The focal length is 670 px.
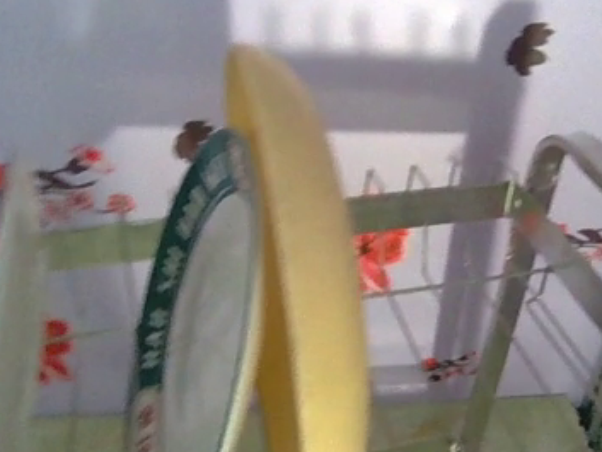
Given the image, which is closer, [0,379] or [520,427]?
[0,379]

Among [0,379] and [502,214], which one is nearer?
[0,379]

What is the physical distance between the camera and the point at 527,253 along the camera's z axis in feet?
1.489

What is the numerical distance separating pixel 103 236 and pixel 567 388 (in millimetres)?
560

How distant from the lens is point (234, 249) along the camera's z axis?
0.296 metres

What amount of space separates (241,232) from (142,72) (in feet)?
0.875

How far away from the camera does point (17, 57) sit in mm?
499

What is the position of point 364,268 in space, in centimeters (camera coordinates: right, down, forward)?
(6.0, 4.0, 61.9)

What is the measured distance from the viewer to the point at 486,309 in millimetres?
651

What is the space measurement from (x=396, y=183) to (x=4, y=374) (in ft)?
1.305

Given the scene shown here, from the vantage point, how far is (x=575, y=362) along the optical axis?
69.9 centimetres

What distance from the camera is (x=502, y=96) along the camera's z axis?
51.6 centimetres

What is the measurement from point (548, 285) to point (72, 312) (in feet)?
1.498

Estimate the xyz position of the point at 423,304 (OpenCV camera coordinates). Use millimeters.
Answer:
(122, 77, 647)

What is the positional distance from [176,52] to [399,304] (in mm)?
316

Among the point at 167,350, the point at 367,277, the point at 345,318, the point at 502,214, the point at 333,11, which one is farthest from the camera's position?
the point at 367,277

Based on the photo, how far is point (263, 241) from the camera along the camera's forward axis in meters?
0.210

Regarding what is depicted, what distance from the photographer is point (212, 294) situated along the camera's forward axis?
31.8 centimetres

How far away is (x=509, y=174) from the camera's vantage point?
559 mm

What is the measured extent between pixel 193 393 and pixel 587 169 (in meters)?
0.240

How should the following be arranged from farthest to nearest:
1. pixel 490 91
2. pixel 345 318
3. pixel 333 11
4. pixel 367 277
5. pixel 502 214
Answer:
pixel 367 277, pixel 490 91, pixel 333 11, pixel 502 214, pixel 345 318

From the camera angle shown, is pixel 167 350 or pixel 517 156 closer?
pixel 167 350

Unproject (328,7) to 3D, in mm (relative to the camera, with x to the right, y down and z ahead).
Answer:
(20, -156, 476)
